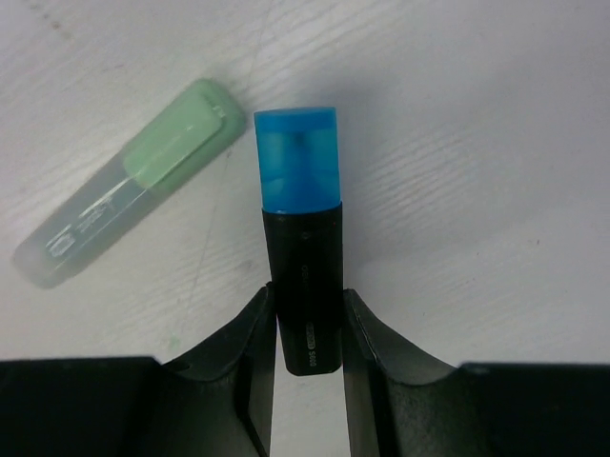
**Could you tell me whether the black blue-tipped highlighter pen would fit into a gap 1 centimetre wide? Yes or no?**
no

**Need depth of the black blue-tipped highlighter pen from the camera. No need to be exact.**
11 centimetres

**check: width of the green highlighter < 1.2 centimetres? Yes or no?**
no

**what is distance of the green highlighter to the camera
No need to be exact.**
13 centimetres

